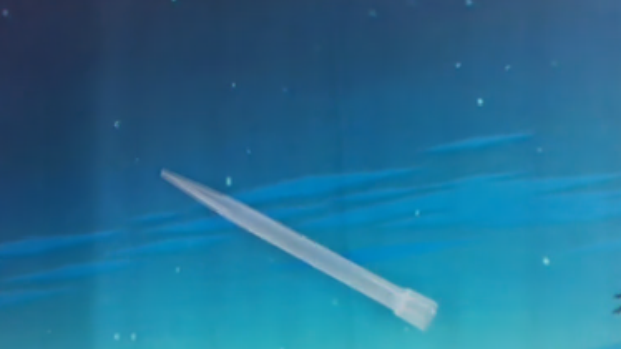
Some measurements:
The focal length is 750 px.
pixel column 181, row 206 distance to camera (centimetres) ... 37
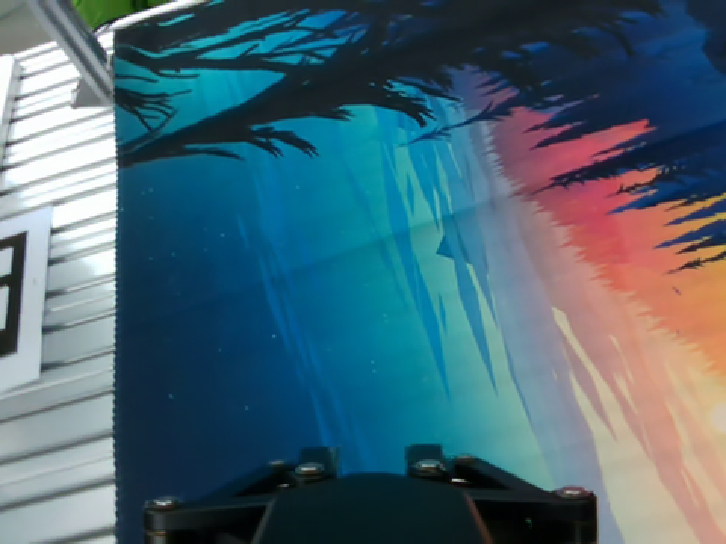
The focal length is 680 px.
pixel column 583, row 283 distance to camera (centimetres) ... 53
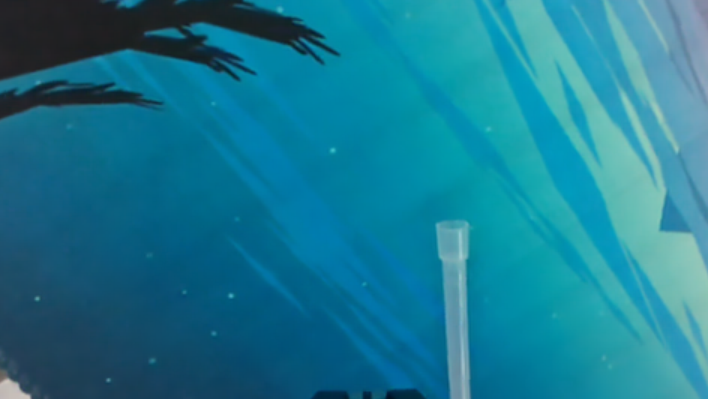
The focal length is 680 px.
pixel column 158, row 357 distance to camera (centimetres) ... 33
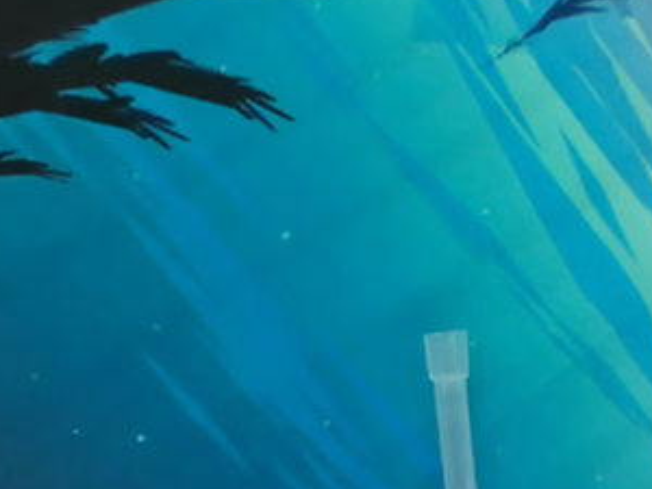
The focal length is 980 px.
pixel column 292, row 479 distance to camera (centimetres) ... 33
